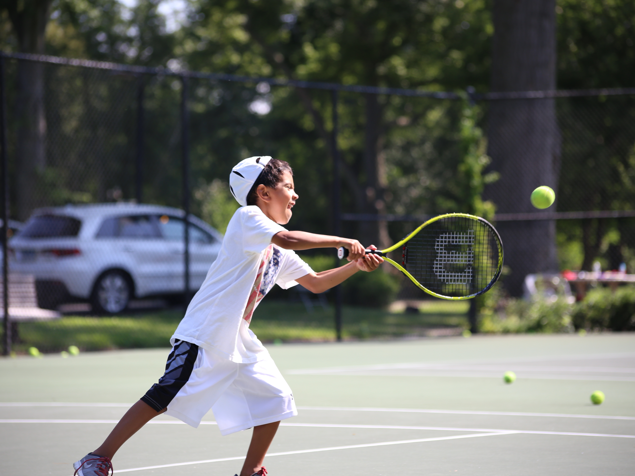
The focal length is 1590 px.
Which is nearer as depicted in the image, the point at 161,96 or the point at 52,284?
the point at 52,284

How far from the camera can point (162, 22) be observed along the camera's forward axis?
51.5 metres

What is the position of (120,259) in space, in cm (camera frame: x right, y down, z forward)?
(-254, 28, 2056)

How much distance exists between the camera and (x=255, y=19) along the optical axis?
38.8m

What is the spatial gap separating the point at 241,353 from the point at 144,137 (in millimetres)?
34122

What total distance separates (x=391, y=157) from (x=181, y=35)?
13022mm

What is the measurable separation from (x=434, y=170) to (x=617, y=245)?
49.1ft

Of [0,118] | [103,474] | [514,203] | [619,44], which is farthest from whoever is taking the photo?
[619,44]

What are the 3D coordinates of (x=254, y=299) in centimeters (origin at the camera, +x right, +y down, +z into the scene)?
(-26, 25, 647)

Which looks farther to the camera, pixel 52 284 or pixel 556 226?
pixel 556 226

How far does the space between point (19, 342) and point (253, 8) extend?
2178cm

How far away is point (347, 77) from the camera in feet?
130

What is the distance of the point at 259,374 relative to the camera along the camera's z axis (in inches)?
247

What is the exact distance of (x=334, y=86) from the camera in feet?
63.4

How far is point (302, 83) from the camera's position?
875 inches

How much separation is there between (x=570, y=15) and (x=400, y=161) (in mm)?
27561

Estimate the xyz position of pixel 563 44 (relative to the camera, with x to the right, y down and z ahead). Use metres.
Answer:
(5.04, -3.95, 32.46)

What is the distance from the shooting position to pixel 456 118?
4618 centimetres

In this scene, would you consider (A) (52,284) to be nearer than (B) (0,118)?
No

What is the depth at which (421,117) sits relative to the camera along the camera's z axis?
4551 centimetres

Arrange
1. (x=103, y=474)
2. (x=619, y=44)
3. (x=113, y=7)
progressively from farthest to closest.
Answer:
(x=113, y=7), (x=619, y=44), (x=103, y=474)

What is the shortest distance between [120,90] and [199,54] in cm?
605

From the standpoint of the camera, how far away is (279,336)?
65.4 ft
